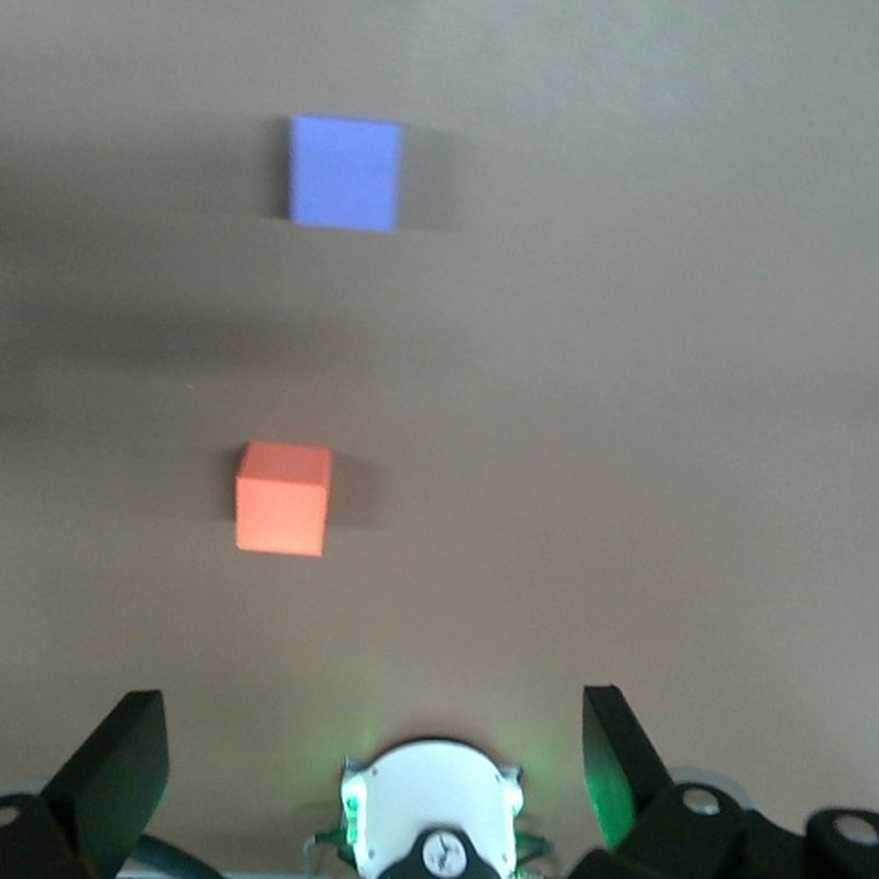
[request] how wide the orange block at (281, 513) is?
[reply] I'd put it at 0.064 meters.
[request] how wide the blue block at (347, 160) is?
[reply] I'd put it at 0.061 meters.
[request] How far are the orange block at (281, 513) and the blue block at (347, 160) from each other?
[reply] Straight line: 0.247 meters.
[request] From where the camera stands, is the orange block at (281, 513) or the blue block at (347, 160) closer?
[reply] Should be the blue block.
